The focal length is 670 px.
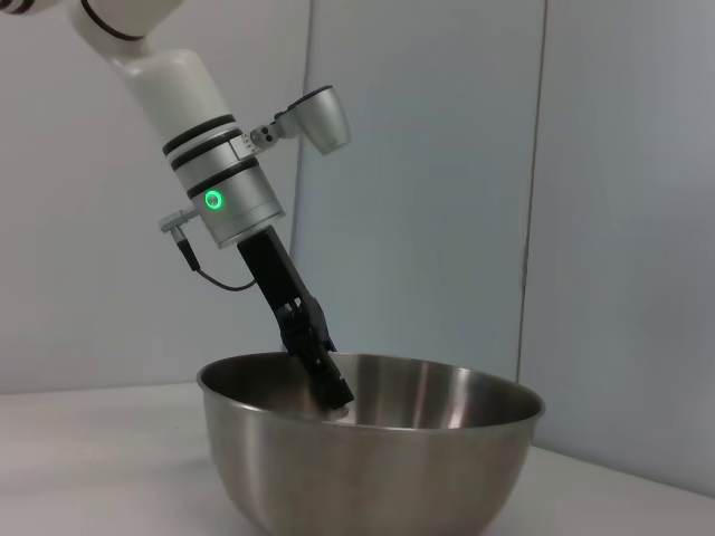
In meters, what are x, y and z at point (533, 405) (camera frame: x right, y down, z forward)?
(0.105, 0.085, 0.425)

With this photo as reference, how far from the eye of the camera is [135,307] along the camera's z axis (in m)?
0.814

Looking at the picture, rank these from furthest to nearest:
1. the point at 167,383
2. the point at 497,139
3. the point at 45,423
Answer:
1. the point at 167,383
2. the point at 497,139
3. the point at 45,423

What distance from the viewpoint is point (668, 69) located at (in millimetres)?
602

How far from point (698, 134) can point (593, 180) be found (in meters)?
0.101

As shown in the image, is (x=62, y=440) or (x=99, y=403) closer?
(x=62, y=440)

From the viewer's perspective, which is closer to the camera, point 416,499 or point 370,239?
point 416,499

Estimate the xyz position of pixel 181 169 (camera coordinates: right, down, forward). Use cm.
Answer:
(-12.4, -6.8, 45.7)

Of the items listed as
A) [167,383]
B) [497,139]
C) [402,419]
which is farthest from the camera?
[167,383]

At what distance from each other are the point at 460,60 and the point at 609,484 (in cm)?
46.8

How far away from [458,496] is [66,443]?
14.21 inches

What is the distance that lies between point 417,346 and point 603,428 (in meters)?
0.235

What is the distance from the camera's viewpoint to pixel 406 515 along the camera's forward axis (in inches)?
13.19

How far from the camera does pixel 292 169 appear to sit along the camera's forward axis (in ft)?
3.100

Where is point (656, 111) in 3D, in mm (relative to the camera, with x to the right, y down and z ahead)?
(260, -142, 610)

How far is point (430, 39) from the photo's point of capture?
2.612 feet

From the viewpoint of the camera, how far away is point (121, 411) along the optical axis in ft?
2.259

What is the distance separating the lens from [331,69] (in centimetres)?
91.9

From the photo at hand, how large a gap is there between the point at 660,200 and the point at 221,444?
443mm

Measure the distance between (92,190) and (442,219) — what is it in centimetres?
39.8

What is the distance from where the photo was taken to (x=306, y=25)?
0.933 metres

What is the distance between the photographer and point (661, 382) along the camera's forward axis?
0.600 metres

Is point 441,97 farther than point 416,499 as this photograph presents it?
Yes
